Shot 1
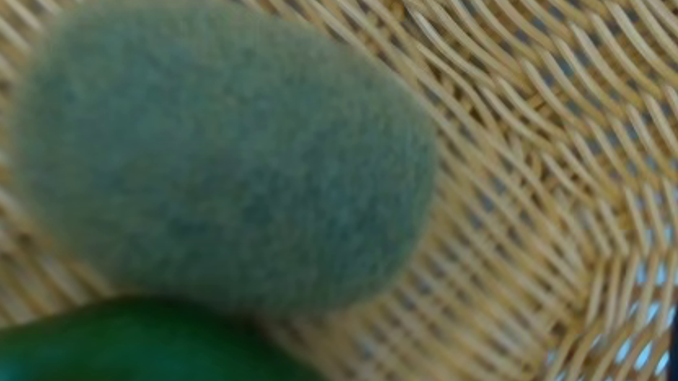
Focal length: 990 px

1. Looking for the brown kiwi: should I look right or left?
Left.
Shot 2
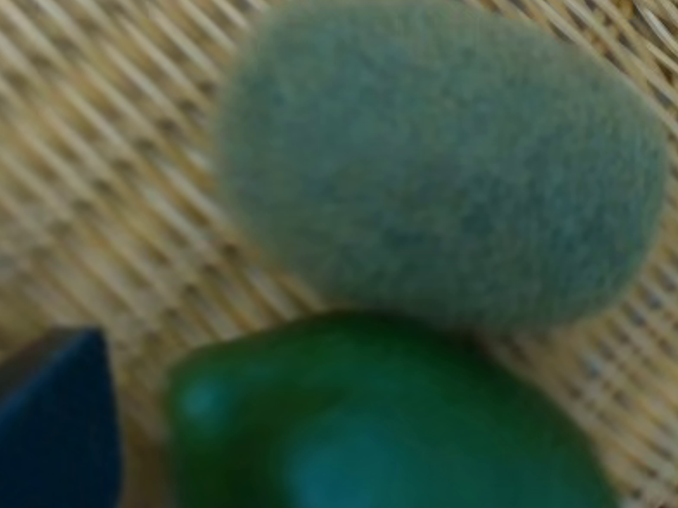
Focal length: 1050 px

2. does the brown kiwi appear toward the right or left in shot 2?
Right.
